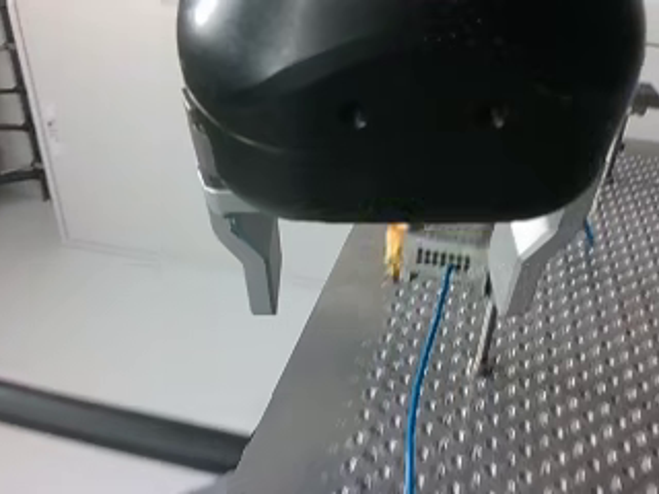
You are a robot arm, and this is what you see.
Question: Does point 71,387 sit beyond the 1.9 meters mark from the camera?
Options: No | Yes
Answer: No

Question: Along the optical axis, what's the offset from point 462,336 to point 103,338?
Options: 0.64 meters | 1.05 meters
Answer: 1.05 meters

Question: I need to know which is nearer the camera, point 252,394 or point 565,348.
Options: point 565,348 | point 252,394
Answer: point 565,348

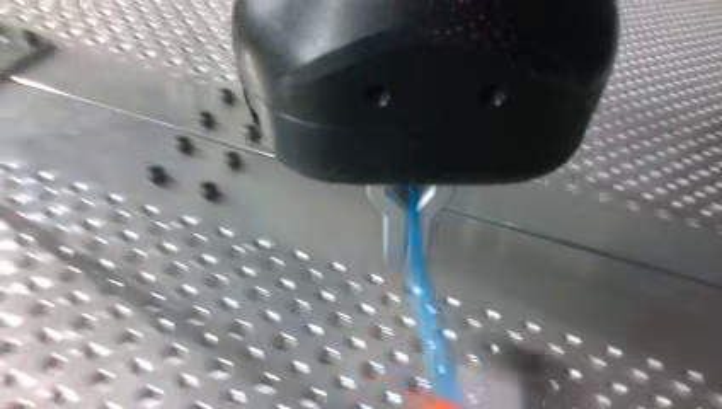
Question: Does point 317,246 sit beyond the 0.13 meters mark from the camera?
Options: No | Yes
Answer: Yes

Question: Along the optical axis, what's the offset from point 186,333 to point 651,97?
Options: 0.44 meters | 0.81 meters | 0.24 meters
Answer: 0.24 meters

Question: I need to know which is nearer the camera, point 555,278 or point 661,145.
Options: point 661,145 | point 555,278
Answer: point 555,278

